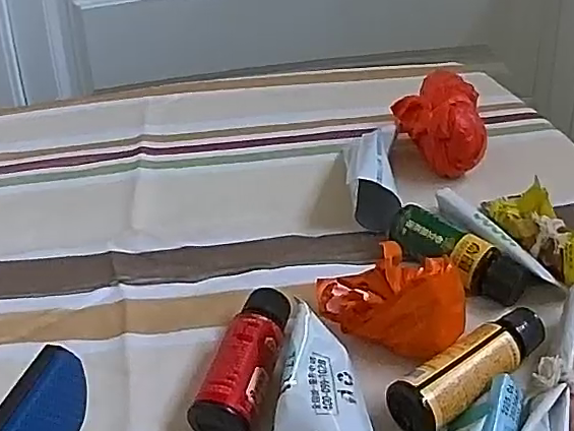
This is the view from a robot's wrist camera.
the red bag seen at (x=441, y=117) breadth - 2 inches
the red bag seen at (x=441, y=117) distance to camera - 14 inches
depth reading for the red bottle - 9 inches
